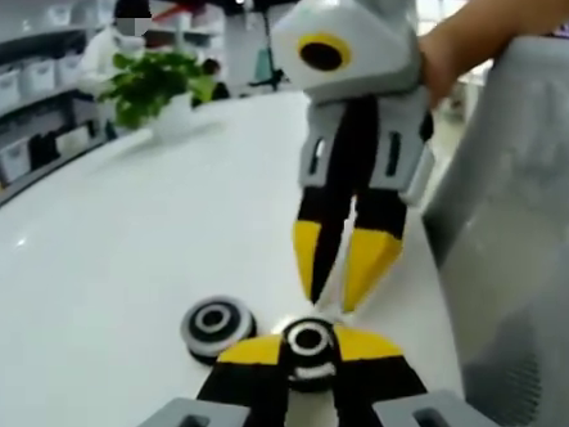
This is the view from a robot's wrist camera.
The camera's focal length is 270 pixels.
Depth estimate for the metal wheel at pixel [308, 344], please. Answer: 12.0 cm
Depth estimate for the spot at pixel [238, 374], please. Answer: 8.1 cm
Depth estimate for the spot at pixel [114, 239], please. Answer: 26.9 cm
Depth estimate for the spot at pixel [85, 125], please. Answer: 212.7 cm
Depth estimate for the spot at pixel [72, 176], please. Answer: 62.3 cm
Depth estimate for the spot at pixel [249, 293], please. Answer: 18.1 cm
